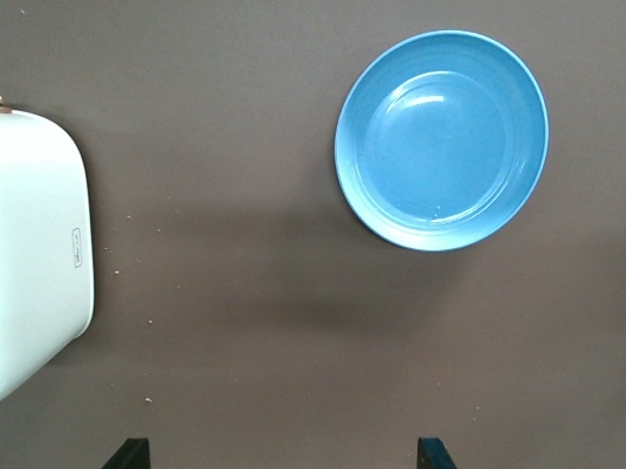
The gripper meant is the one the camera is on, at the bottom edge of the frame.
> the white toaster relative to the jaws, all three axes please
In mm, please. Format: JSON Positive means right and up and forward.
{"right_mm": -214, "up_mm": 42, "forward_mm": 176}
> What lateral correction lines the TCP up with the blue plate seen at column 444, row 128 in mm? Format: JSON Positive means right.
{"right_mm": 134}
> Depth reading at the blue plate in mm? Format: JSON
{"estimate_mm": 431}
